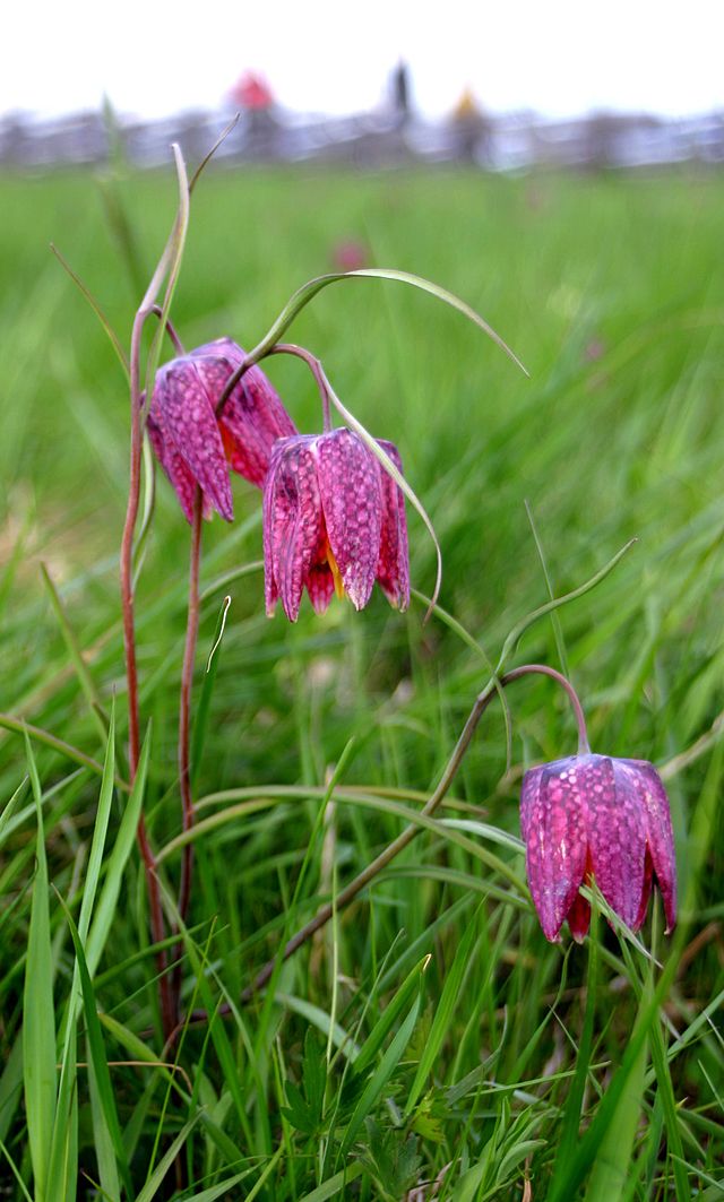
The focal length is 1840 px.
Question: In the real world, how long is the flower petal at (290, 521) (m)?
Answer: Around 0.041m

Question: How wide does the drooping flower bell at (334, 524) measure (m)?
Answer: Around 0.031m

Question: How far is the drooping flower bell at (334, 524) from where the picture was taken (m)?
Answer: Around 0.403m

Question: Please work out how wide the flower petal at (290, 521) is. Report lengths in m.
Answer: Around 0.013m

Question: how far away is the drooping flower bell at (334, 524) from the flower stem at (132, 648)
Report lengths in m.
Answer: Around 0.058m

